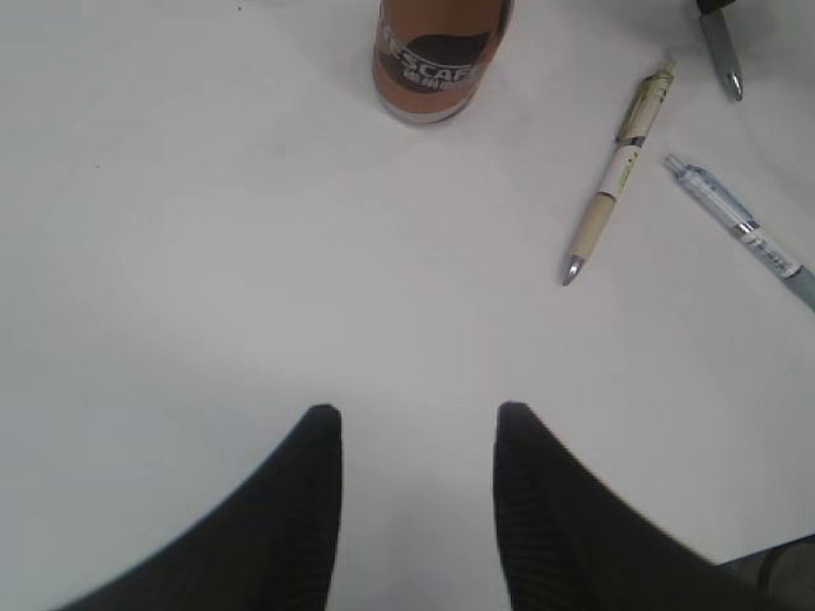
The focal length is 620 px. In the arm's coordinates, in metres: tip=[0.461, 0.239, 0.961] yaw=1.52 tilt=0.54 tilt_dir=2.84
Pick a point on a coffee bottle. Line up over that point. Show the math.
Coffee bottle: pixel (437, 45)
Spot straight below the gripper: (355, 406)
Offset right in the image ≈ 0.025 m
Offset up in the image ≈ 0.152 m
Image right, in the arm's axes = (cos(yaw), sin(yaw)) = (cos(1.52), sin(1.52)) = (0.051, 0.999)
Image up, in the arm's axes = (-sin(yaw), cos(yaw)) = (-0.999, 0.051)
Move = offset right · image right + offset up · image up = 0.025 · (0.051, 0.999) + 0.152 · (-0.999, 0.051) = (-0.151, 0.033) m
New position = tip + move = (0.461, 0.239) + (-0.151, 0.033) = (0.310, 0.272) m
Length of the move = √((-0.151)² + 0.033²) = 0.155 m
Lined up before moving (within 0.02 m)? 0.155 ≥ 0.02, so no
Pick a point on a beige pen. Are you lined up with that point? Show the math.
Beige pen: pixel (652, 92)
Spot straight below the gripper: (355, 406)
Offset right in the image ≈ 0.161 m
Offset up in the image ≈ 0.175 m
Image right, in the arm's axes = (cos(yaw), sin(yaw)) = (cos(1.52), sin(1.52)) = (0.051, 0.999)
Image up, in the arm's axes = (-sin(yaw), cos(yaw)) = (-0.999, 0.051)
Move = offset right · image right + offset up · image up = 0.161 · (0.051, 0.999) + 0.175 · (-0.999, 0.051) = (-0.167, 0.170) m
New position = tip + move = (0.461, 0.239) + (-0.167, 0.170) = (0.294, 0.409) m
Length of the move = √((-0.167)² + 0.170²) = 0.238 m
Lined up (within 0.02 m)? 0.238 ≥ 0.02, so no
